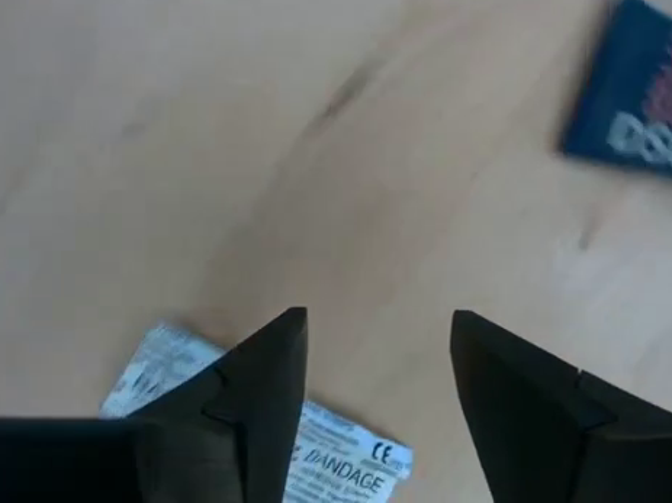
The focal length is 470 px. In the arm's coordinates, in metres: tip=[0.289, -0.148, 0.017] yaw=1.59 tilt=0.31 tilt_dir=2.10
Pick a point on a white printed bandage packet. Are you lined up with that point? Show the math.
White printed bandage packet: at (340, 463)
Spot straight below the gripper: (348, 298)
Error right in the image ~ -0.002 m
Error up in the image ~ -0.053 m
Image right, in the arm's axes = (cos(yaw), sin(yaw)) = (cos(1.59), sin(1.59)) = (-0.019, 1.000)
Image up, in the arm's axes = (-sin(yaw), cos(yaw)) = (-1.000, -0.019)
Move = error right * image right + error up * image up = -0.002 * (-0.019, 1.000) + (-0.053) * (-1.000, -0.019) = (0.053, -0.001) m
Goal = tip + move = (0.289, -0.148) + (0.053, -0.001) = (0.342, -0.149) m
Distance to move = sqrt(0.053**2 + (-0.001)**2) = 0.053 m
Lined up (within 0.02 m)? 0.053 >= 0.02, so no
